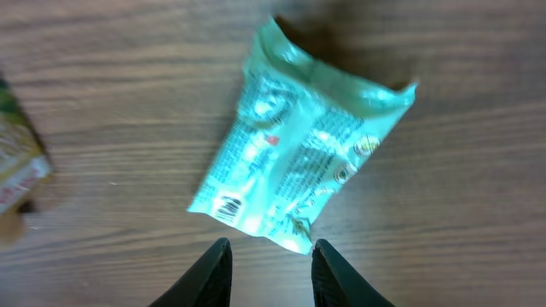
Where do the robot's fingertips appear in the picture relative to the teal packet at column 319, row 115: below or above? The robot's fingertips appear below the teal packet at column 319, row 115 in the picture.
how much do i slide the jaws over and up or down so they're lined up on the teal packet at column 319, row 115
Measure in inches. You'd go 0.8in right and 1.4in up.
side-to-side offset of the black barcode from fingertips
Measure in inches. About 1.0in left.
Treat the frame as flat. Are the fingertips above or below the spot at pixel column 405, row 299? The fingertips appear above the spot at pixel column 405, row 299 in the frame.
